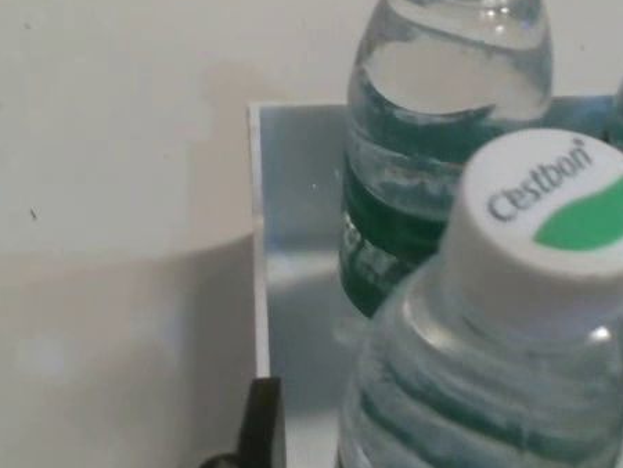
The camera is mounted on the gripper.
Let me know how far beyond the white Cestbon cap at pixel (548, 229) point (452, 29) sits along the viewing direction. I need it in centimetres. 9.0 cm
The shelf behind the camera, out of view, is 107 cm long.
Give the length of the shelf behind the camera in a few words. 107 cm
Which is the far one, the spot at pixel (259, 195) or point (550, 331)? the spot at pixel (259, 195)
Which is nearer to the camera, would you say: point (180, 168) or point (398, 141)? point (398, 141)
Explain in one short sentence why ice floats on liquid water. Ice floats because it is less dense than liquid water.
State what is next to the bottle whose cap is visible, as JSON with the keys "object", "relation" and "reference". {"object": "another clear bottle with a green label", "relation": "next to", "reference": "the bottle whose cap is visible"}
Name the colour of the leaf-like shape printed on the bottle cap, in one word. Green
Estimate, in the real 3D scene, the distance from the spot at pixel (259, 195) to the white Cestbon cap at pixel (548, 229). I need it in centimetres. 16.2 cm
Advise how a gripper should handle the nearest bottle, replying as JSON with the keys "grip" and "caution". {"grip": "close around the sides of the bottle or its cap and keep it upright", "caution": "avoid squeezing the thin plastic hard or knocking the neighbouring bottle"}
